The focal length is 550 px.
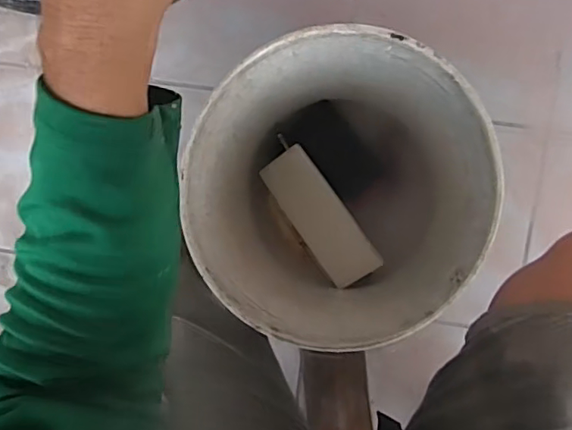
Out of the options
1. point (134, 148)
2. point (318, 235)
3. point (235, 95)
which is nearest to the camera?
point (134, 148)

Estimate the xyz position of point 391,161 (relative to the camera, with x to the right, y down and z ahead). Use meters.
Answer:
(0.140, -0.070, 0.736)

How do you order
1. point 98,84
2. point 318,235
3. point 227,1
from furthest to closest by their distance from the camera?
1. point 227,1
2. point 318,235
3. point 98,84

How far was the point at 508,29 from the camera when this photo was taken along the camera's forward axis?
806 millimetres

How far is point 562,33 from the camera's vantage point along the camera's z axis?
0.806 m

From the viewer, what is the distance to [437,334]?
2.673 feet

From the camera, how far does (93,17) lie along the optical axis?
213 mm

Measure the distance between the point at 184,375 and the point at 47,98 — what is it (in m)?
0.389

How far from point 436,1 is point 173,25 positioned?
1.294 feet

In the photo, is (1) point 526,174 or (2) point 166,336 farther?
(1) point 526,174

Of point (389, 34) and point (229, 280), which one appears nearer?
point (389, 34)

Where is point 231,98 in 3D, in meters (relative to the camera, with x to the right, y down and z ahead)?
(-0.055, -0.117, 0.562)

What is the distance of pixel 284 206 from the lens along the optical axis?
0.764 metres

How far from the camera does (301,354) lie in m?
0.845

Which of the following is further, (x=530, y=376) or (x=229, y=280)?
(x=229, y=280)

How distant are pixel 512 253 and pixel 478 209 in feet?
0.939

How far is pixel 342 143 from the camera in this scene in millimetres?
767

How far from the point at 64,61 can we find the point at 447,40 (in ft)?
2.358

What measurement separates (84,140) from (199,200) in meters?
0.358

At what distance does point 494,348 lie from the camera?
21.08 inches

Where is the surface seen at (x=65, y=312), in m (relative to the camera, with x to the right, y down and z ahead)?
(-0.113, 0.050, 0.284)

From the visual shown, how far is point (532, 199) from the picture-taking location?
82.0 centimetres

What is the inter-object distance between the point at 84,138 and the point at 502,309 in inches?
18.64
